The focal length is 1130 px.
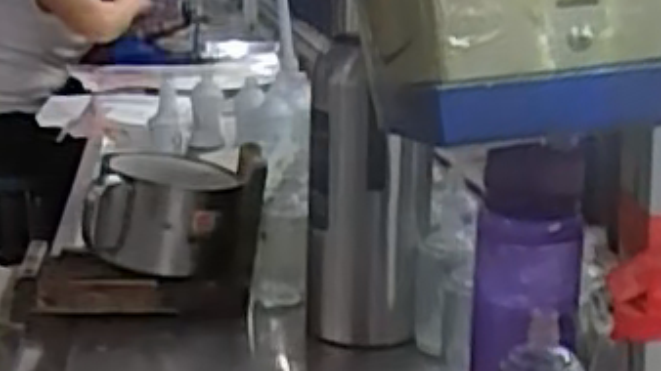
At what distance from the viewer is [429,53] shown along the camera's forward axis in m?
0.532

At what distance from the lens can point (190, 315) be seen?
105.0 centimetres

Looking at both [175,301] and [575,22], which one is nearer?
[575,22]

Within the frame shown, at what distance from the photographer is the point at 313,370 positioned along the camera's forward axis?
969mm

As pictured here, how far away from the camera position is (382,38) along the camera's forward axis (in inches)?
22.00

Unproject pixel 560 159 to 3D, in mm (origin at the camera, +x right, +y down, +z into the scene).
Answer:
(157, -18, 778)

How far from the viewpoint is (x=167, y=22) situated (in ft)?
8.790

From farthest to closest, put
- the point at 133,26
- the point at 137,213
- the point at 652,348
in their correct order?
1. the point at 133,26
2. the point at 137,213
3. the point at 652,348

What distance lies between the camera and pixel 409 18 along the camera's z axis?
0.523m

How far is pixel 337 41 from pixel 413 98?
1.389ft

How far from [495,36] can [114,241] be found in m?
0.609

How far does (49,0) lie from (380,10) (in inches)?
84.62

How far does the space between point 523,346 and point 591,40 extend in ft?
0.874

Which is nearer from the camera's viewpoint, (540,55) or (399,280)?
(540,55)

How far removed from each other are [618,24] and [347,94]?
1.475 ft

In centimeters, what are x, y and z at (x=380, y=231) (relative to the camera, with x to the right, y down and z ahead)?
(4.2, 3.9, 96.4)

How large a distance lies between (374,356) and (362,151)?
17.6cm

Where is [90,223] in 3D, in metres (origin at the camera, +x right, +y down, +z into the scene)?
(-0.220, 0.035, 1.041)

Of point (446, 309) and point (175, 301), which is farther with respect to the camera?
point (175, 301)

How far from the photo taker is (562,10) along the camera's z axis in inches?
20.66

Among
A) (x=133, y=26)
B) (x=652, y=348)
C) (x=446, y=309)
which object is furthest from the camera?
(x=133, y=26)

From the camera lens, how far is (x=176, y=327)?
3.382 feet

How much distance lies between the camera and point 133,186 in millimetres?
1020
